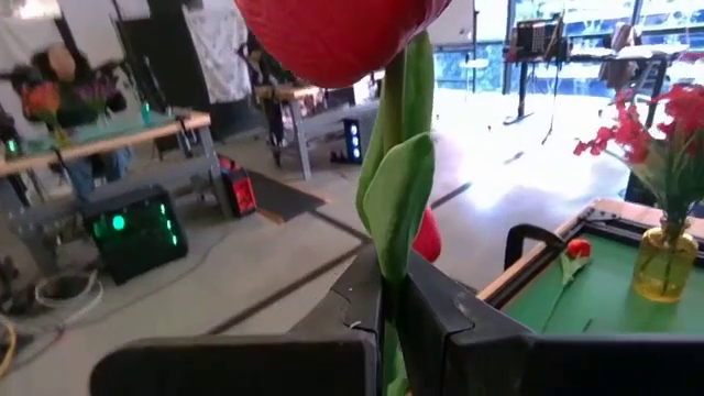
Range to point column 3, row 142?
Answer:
2.292 m
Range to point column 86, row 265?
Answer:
2.424 m
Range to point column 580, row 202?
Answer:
2.555 m
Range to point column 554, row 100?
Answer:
4.146 m
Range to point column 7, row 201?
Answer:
2.099 m
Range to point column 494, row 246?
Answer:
2.191 m
